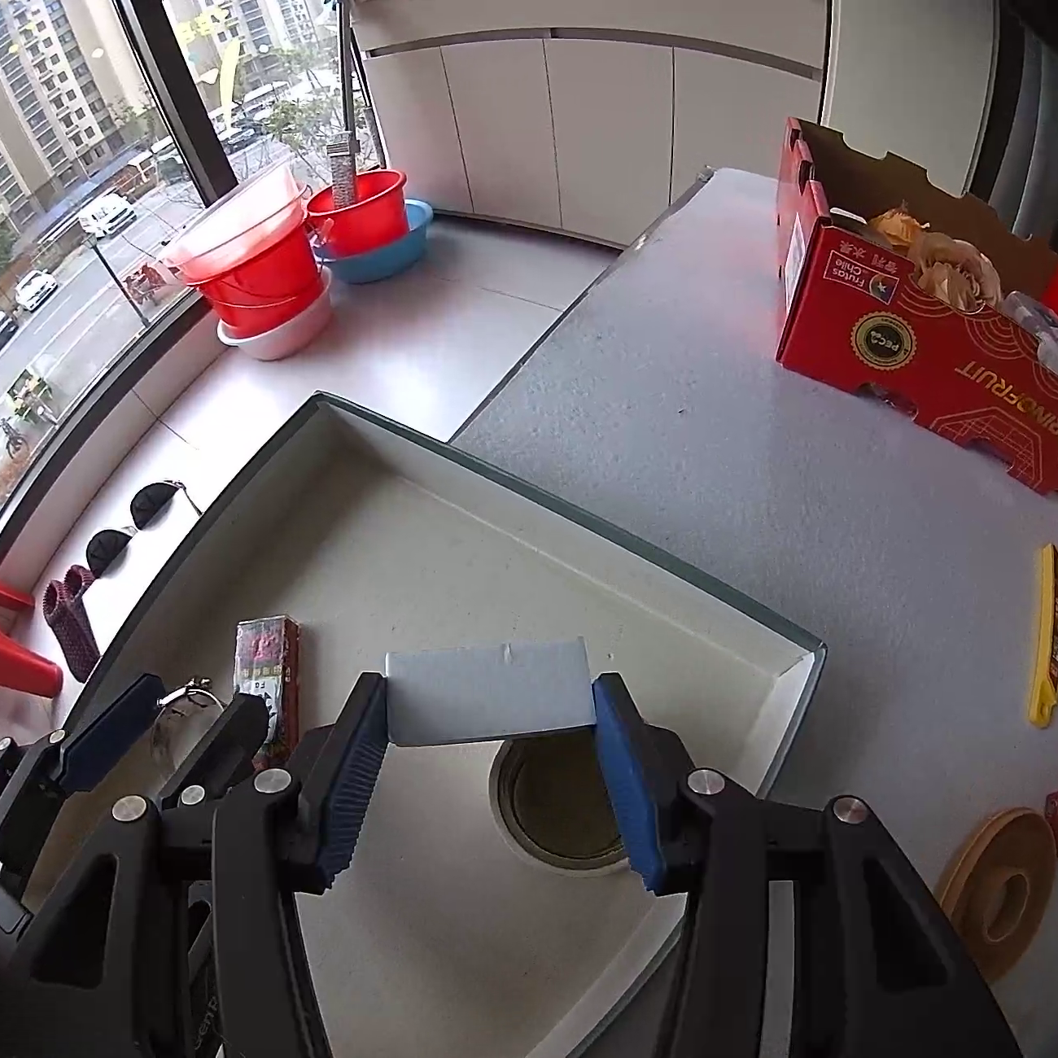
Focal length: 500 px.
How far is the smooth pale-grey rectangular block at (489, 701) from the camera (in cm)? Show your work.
Physical size ≈ 2.3 cm
Opposite edges: (485, 645), (493, 741)
Size in pixels = √((493 − 485)² + (741 − 645)²) = 96 px
Distance = focal length × physical size / size in pixels = 500 × 2.3 / 96 = 12.0 cm
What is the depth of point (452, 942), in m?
0.123
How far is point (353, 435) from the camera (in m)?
0.192
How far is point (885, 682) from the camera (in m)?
0.142
